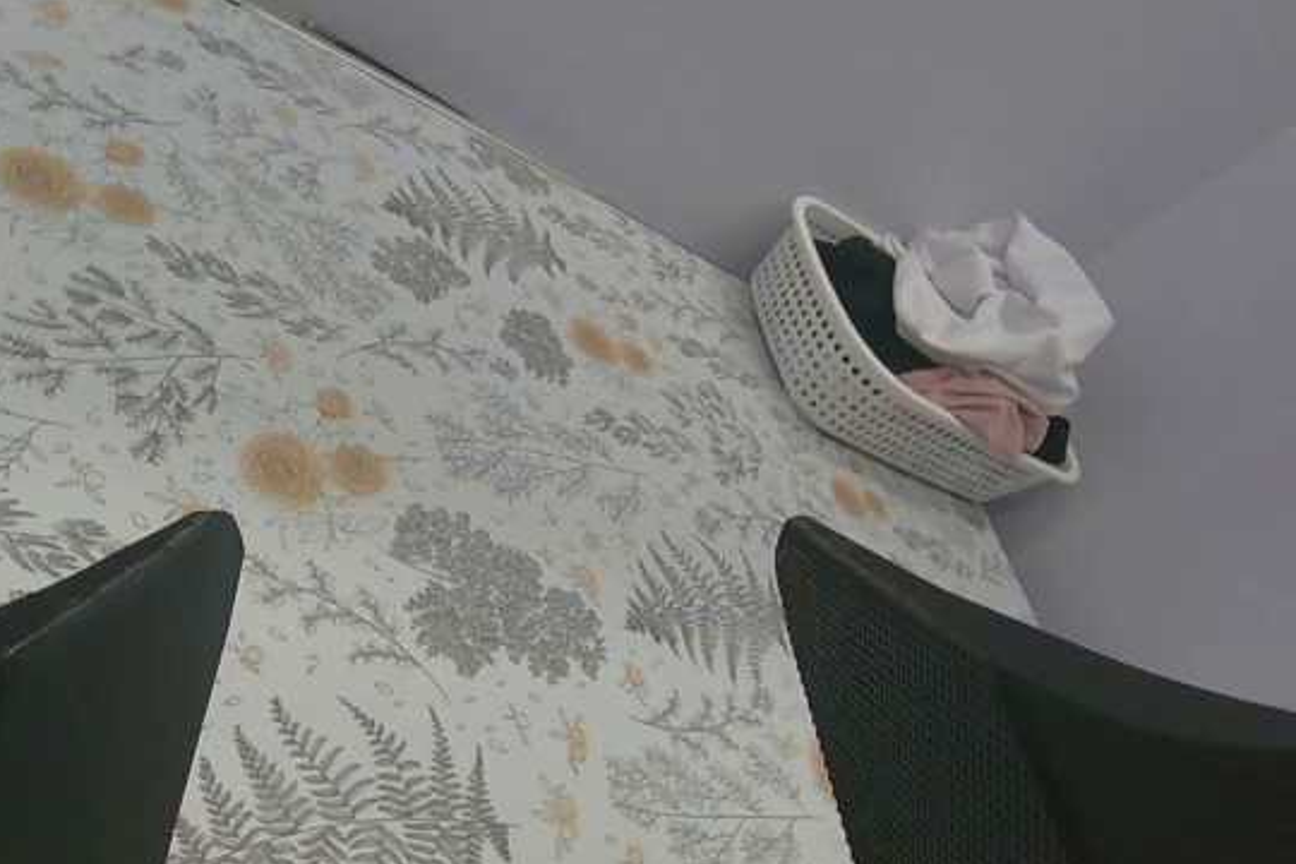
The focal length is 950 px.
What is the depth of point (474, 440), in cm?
52.4
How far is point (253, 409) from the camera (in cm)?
44.2
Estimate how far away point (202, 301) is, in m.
0.46
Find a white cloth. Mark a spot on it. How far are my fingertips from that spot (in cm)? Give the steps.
Where the fingertips would meet: pixel (500, 538), depth ≈ 14.9 cm
White cloth: pixel (994, 296), depth ≈ 78.1 cm
Forward = object depth - fingertip depth = 78.1 - 14.9 = 63.2 cm
Right of the fingertips ≈ 40.7 cm
Down from the fingertips ≈ -12.5 cm
Distance = √(forward² + right² + down²) = √(63.2² + 40.7² + (-12.5)²) = 76.2 cm
